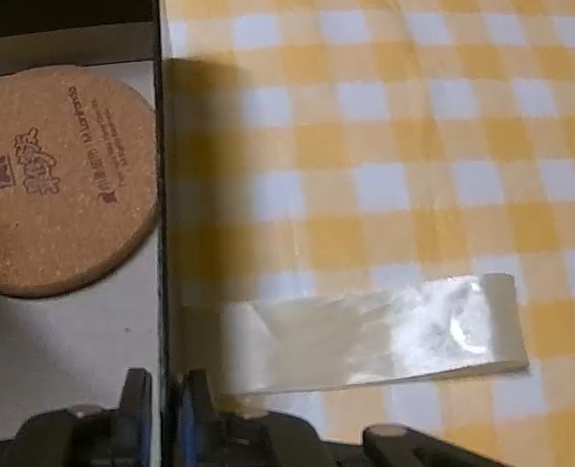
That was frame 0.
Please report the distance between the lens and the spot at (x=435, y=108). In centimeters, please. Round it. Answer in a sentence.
It's 25 cm away.

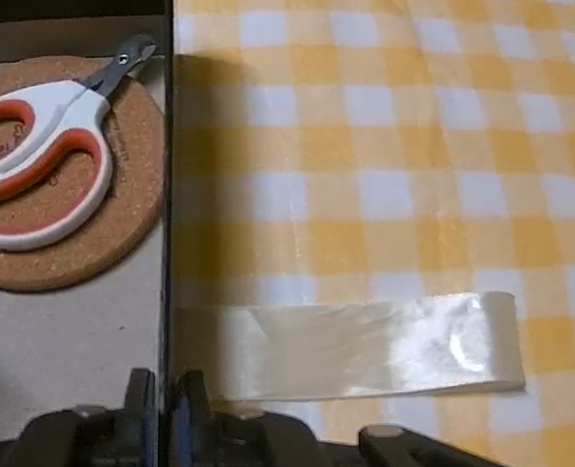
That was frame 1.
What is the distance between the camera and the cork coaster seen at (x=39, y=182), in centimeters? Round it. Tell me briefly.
21 cm or so.

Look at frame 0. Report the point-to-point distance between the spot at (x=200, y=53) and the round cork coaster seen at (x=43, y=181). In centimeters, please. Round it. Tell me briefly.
Close to 9 cm.

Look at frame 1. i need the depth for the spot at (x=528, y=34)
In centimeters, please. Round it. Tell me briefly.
About 28 cm.

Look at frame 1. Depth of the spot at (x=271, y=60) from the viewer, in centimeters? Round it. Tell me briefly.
About 25 cm from the camera.

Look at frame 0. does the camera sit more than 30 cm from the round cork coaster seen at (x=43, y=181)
No

